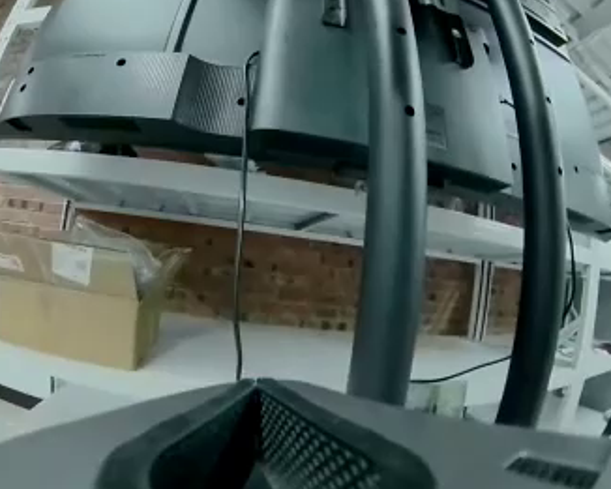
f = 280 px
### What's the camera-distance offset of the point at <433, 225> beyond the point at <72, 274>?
230mm.

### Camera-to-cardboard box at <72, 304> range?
414mm.

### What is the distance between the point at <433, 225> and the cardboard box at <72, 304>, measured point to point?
767mm.

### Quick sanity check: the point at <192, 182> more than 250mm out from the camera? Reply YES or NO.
YES.

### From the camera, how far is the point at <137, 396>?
446mm.

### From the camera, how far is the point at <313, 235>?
1196mm.

